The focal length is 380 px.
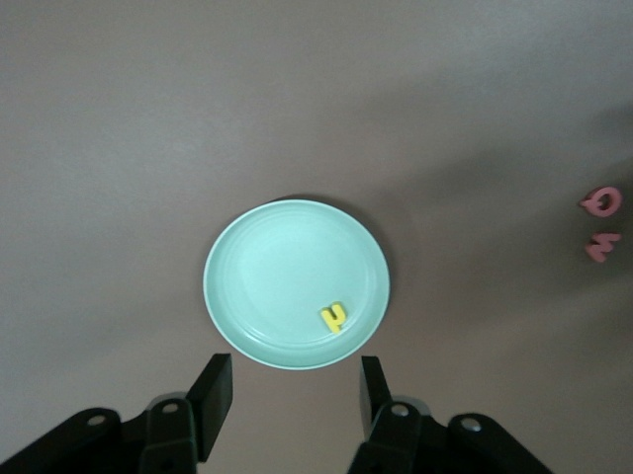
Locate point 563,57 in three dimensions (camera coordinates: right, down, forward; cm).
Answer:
(24.1, -18.1, 37.5)

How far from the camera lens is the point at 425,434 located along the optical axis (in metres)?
0.11

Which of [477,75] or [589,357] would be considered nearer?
[477,75]

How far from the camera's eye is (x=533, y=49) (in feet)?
1.22

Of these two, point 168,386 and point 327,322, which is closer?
point 327,322

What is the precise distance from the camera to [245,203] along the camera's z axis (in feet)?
1.35

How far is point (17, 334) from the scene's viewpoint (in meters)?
0.45

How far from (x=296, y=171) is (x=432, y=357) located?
28.1cm

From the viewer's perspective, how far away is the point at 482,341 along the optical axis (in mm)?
465

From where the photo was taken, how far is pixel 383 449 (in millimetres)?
90

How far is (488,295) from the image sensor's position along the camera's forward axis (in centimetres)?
44.8

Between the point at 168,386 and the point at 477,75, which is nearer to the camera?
the point at 477,75

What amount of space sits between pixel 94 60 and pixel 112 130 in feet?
0.22

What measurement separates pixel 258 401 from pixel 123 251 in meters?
0.25

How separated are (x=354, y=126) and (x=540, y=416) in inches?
17.50

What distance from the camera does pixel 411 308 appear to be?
451mm

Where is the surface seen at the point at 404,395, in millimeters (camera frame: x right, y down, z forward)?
(108, 197, 486)

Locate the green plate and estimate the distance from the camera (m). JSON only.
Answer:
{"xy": [278, 267], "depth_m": 0.429}
